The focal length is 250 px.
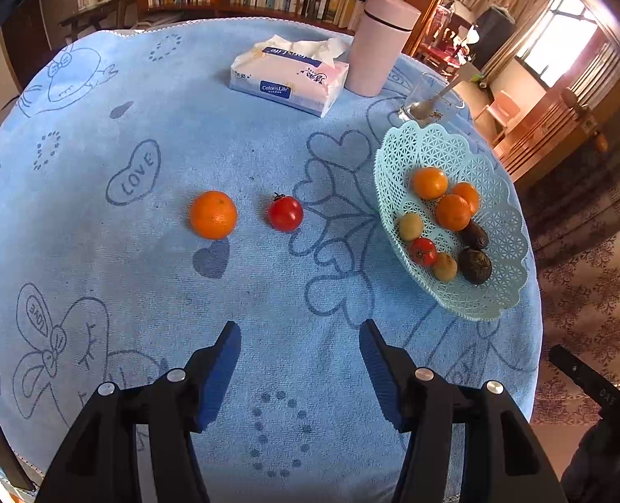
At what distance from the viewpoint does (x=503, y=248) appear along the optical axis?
0.783ft

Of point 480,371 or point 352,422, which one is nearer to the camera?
point 352,422

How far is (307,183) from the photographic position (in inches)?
9.37

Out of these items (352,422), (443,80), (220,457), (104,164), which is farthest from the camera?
(443,80)

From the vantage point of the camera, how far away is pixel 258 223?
8.48 inches

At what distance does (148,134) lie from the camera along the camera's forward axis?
0.718ft

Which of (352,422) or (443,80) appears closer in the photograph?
(352,422)

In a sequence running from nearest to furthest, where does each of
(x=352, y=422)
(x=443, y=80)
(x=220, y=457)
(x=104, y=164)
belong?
1. (x=220, y=457)
2. (x=352, y=422)
3. (x=104, y=164)
4. (x=443, y=80)

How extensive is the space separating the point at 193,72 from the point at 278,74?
141 millimetres

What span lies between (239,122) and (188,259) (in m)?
0.16

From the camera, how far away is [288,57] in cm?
23.3

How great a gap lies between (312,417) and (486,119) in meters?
3.29

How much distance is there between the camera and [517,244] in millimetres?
226

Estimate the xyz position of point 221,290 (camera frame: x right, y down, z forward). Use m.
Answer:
(-0.070, 0.031, 0.191)

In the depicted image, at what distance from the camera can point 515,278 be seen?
209 mm

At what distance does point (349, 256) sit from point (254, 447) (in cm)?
18.0

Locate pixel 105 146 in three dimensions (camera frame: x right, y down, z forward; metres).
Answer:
(-0.233, -0.124, 0.202)

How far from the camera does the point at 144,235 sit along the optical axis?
0.620ft

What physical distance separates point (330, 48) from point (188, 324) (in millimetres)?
331

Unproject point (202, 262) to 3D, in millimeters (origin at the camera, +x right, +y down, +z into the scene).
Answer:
(-87, 8, 194)

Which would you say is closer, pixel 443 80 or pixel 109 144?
pixel 109 144

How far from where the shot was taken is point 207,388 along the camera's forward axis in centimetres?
6.8

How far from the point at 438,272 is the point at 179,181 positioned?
26.2 cm
